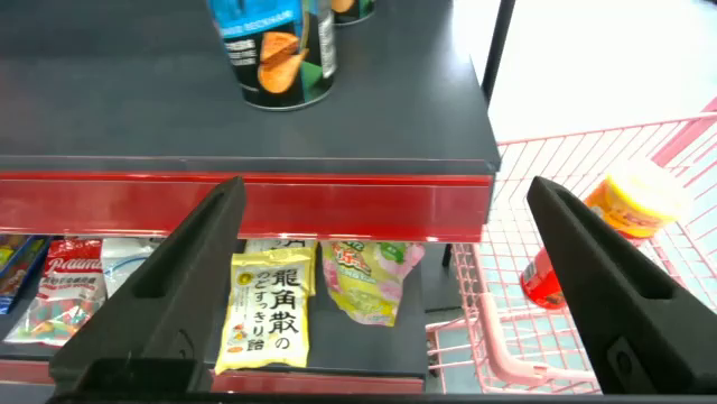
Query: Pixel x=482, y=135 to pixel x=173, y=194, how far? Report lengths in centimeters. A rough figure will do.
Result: 16cm.
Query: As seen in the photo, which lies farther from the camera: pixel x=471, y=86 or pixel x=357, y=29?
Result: Pixel x=357, y=29.
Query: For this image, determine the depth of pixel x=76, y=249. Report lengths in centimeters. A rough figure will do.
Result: 60cm.
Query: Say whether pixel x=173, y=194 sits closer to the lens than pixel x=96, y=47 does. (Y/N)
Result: Y.
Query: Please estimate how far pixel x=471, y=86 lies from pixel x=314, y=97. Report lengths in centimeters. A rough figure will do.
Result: 10cm.
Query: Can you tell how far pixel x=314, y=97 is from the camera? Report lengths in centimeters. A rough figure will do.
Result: 21cm.
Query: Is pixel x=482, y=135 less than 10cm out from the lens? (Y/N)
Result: N.
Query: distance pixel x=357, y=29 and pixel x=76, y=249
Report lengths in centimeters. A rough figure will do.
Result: 60cm.
